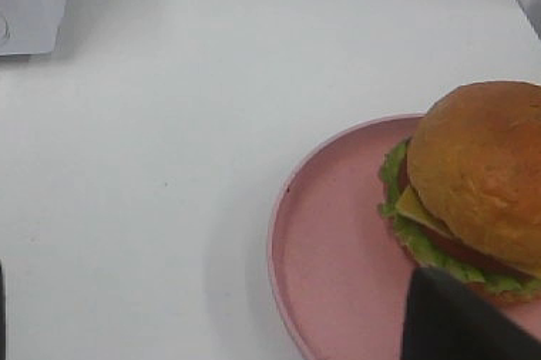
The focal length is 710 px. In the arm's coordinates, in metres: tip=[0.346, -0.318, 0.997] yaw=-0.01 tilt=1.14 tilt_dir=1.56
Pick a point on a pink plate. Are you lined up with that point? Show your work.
Pink plate: at (339, 296)
Going straight down, the gripper lands: below the picture
Offset right in the picture ≈ 0.075 m
Offset up in the picture ≈ 0.145 m
Picture right, in the arm's axes = (cos(yaw), sin(yaw)) = (cos(-0.01), sin(-0.01)) = (1.000, -0.010)
Picture up, in the arm's axes = (-sin(yaw), cos(yaw)) = (0.010, 1.000)
Move = offset right × picture right + offset up × picture up = 0.075 × (1.000, -0.010) + 0.145 × (0.010, 1.000) = (0.076, 0.144) m
Goal = tip + move = (0.346, -0.318) + (0.076, 0.144) = (0.422, -0.174) m
Length of the move = √(0.076² + 0.144²) = 0.163 m
Lined up (within 0.02 m)? 0.163 ≥ 0.02, so no
